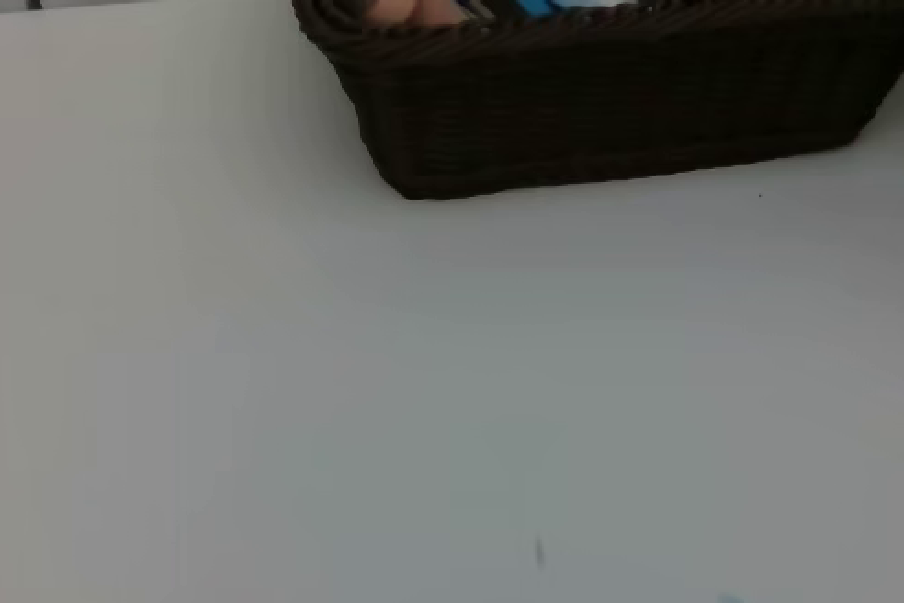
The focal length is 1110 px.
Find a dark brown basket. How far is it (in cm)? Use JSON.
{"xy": [618, 111], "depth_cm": 43.5}
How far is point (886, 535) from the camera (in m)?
0.391
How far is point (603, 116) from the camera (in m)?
0.438
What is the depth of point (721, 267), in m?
0.464
